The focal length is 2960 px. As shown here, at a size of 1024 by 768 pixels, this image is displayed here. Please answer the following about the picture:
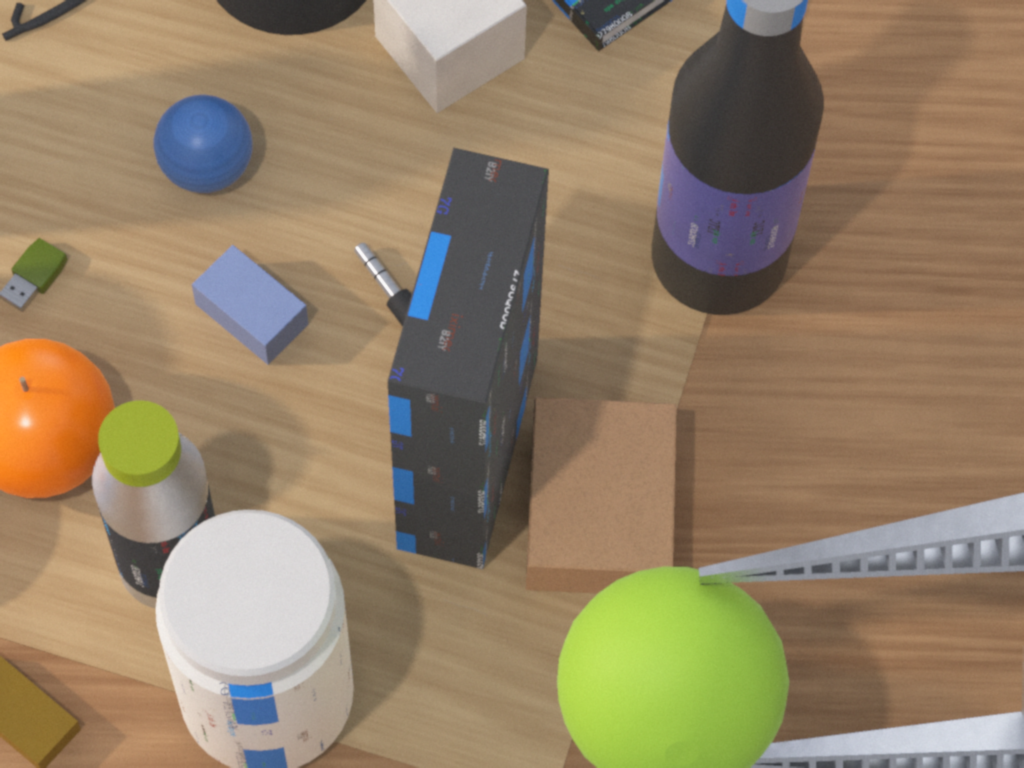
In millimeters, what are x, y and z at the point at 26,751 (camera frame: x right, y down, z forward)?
(-195, 148, 1186)

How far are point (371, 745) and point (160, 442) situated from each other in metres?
0.174

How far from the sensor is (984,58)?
4.377 ft

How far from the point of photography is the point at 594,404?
122.9 centimetres

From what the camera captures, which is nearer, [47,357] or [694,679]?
[694,679]

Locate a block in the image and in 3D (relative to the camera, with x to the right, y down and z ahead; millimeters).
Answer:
[250, 304], at (-111, -34, 1255)

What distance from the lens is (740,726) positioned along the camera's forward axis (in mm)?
1045

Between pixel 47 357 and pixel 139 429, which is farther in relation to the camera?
pixel 47 357

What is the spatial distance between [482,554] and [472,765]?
86mm

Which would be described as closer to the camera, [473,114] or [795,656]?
[795,656]

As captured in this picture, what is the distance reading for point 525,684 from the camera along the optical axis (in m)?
1.212

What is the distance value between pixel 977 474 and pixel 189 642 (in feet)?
1.192

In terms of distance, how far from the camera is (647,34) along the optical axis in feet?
4.379

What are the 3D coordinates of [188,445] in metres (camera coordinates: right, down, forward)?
(-0.125, 0.024, 1.139)

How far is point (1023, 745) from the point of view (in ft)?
3.597

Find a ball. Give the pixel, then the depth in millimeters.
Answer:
(203, 143), 1263 millimeters

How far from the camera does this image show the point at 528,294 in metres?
1.144

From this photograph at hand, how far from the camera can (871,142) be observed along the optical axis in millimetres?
1316

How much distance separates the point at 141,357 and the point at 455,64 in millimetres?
187
